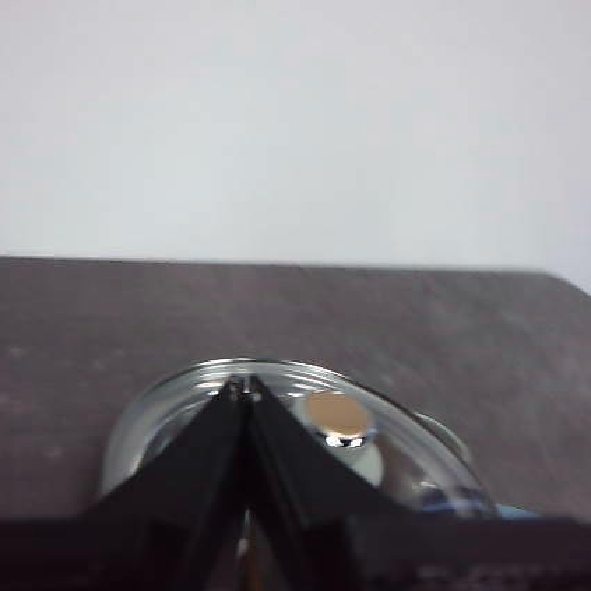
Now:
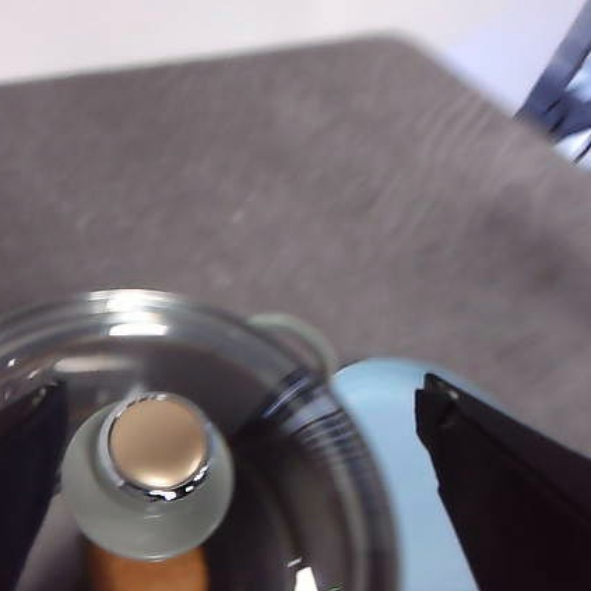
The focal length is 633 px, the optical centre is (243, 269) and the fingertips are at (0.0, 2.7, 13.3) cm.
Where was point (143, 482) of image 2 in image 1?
[325, 434]
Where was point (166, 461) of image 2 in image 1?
[342, 426]
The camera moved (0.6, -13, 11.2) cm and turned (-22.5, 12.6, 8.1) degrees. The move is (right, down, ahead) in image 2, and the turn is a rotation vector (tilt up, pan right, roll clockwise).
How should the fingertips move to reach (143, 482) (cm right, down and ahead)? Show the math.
Same point in image 1: (325, 434)
Lens distortion: small
With the camera's turn undone = (325, 434) rotated by (22.5, -12.6, -8.1) degrees = (188, 178)
Parallax in y = 178 - 482 = -304 px
Pixels from centre = 178 - 269 = -91 px
Depth = (focal length × move down - pixels from centre × move ahead) / parallax = (633 × (-13) - (-91) × 11.2) / (-304) = (-8229 - (-1019.2)) / (-304) = -7209.8 / (-304) = 23.7 cm
Right of the camera = (x - centre x) × depth / focal length = (143 - 243) × 23.7 / 633 = -3.7 cm
Down from the camera = (y - centre y) × depth / focal length = (482 - 269) × 23.7 / 633 = 8.0 cm
Offset = (right, down, depth) - fingertips = (-3.7, 8.0, 23.7) - (0.0, 2.7, 13.3) = (-3.7, 5.3, 10.4) cm
Between the fingers? no
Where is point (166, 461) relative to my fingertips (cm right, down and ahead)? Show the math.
Same point in image 1: (342, 426)
Lens distortion: small
With the camera's turn undone = (342, 426) rotated by (22.5, -12.6, -8.1) degrees = (203, 168)
Parallax in y = 168 - 461 = -293 px
Pixels from centre = 168 - 269 = -101 px
Depth = (focal length × move down - pixels from centre × move ahead) / parallax = (633 × (-13) - (-101) × 11.2) / (-293) = (-8229 - (-1131.2)) / (-293) = -7097.8 / (-293) = 24.2 cm
Right of the camera = (x - centre x) × depth / focal length = (166 - 243) × 24.2 / 633 = -2.9 cm
Down from the camera = (y - centre y) × depth / focal length = (461 - 269) × 24.2 / 633 = 7.3 cm
Offset = (right, down, depth) - fingertips = (-2.9, 7.3, 24.2) - (0.0, 2.7, 13.3) = (-2.9, 4.6, 10.9) cm
Between the fingers? no
